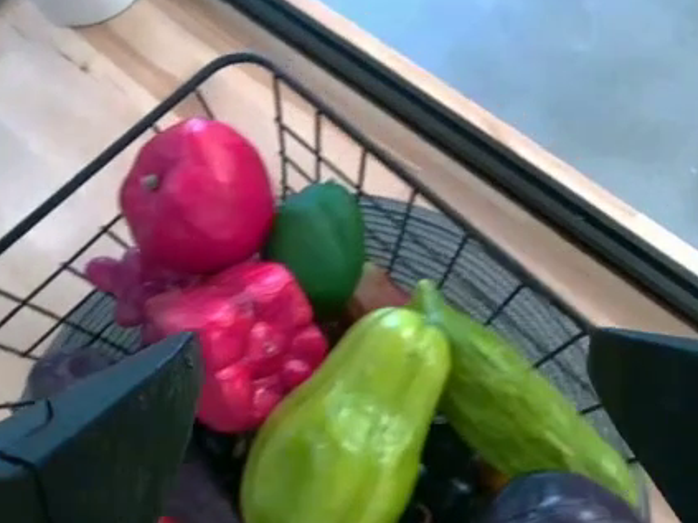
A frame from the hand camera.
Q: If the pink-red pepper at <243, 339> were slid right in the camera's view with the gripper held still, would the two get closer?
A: yes
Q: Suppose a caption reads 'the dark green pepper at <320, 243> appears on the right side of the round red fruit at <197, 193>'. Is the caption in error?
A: no
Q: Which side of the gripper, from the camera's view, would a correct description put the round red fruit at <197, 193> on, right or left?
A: left
